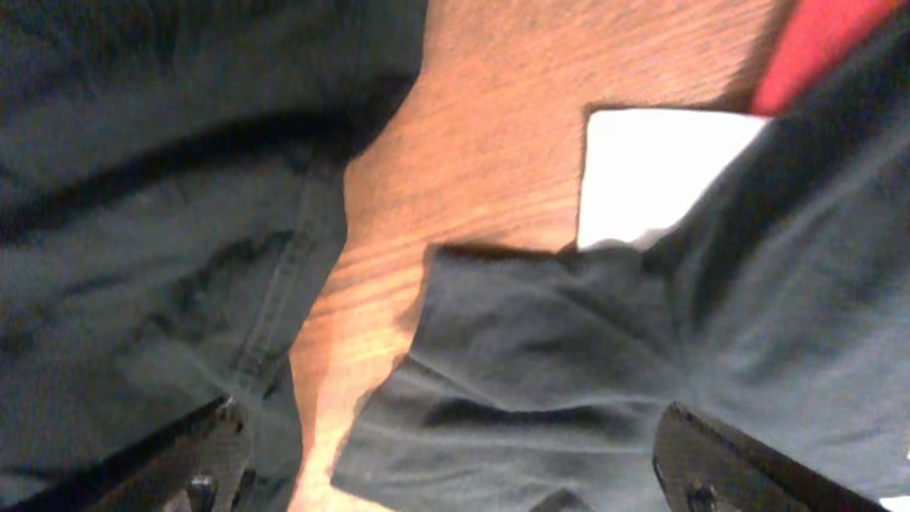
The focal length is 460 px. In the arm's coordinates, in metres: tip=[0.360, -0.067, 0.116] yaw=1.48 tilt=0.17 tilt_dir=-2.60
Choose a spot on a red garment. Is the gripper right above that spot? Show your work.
Red garment: at (832, 23)
Spot straight below the gripper: (479, 251)
Error right in the picture: about 0.129 m
Error up in the picture: about 0.095 m
Picture right, in the arm's axes = (cos(yaw), sin(yaw)) = (cos(1.48), sin(1.48)) = (0.091, 0.996)
Picture up, in the arm's axes = (-sin(yaw), cos(yaw)) = (-0.996, 0.091)
Move = error right * picture right + error up * picture up = 0.129 * (0.091, 0.996) + 0.095 * (-0.996, 0.091) = (-0.083, 0.137) m
Target = tip + move = (0.360, -0.067) + (-0.083, 0.137) = (0.277, 0.070) m
Distance to move = sqrt((-0.083)^2 + 0.137^2) = 0.160 m
Lined up (within 0.02 m)? 0.160 >= 0.02, so no
